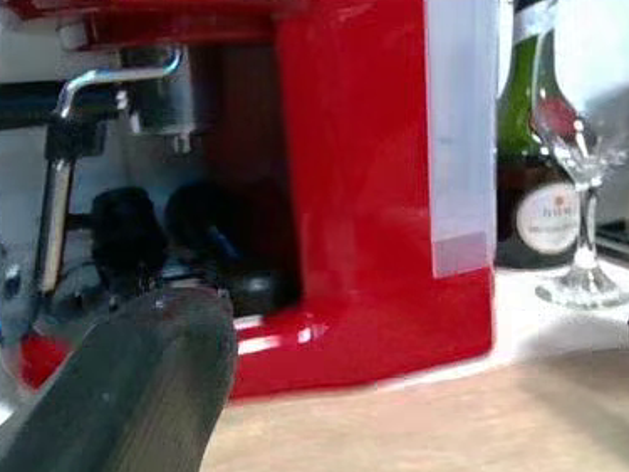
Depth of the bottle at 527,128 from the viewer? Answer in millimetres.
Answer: 464 millimeters
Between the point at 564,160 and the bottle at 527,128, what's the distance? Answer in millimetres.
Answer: 59 millimeters
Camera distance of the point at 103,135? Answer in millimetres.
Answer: 288 millimeters
